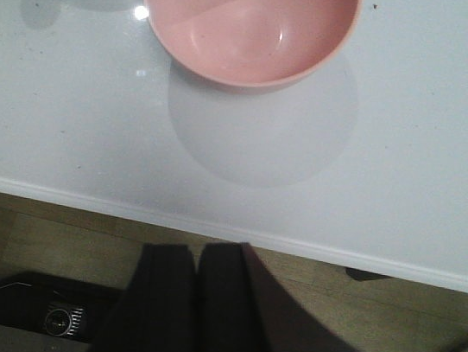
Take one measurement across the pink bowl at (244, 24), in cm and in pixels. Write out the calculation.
Physical size ≈ 12.4 cm
Edge pixels: (151, 25), (353, 25)
Apparent size = 353 - 151 = 202 px
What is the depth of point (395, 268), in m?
0.27
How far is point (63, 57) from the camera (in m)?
0.32
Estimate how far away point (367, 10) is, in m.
0.32
